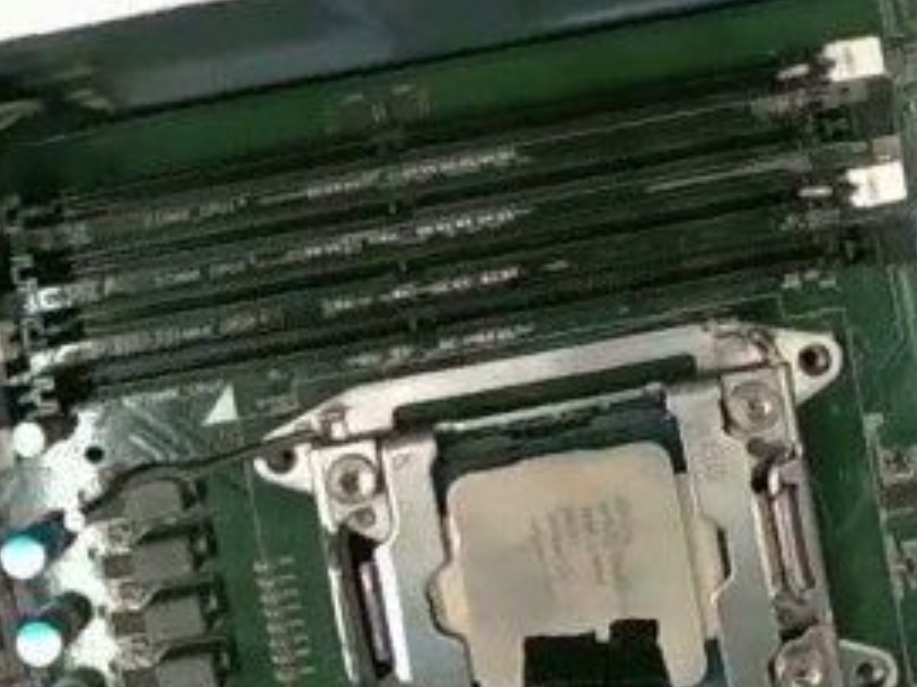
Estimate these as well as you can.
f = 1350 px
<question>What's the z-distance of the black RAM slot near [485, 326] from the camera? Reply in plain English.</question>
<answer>Somewhere near 9.1 inches.</answer>
